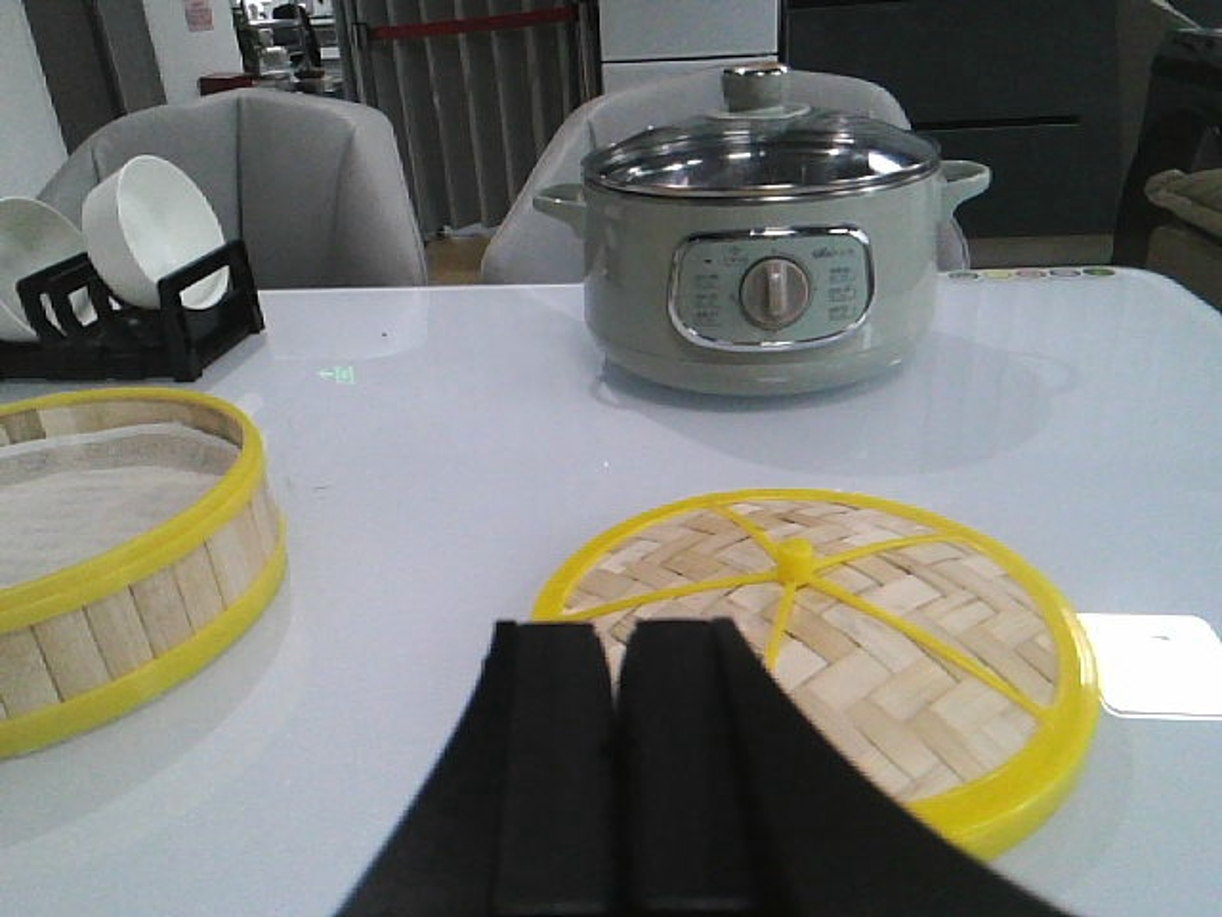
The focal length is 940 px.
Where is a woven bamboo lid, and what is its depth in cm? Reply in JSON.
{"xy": [919, 640], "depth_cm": 34.5}
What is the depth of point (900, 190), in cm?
56.1
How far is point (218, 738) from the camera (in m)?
0.369
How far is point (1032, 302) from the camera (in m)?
0.765
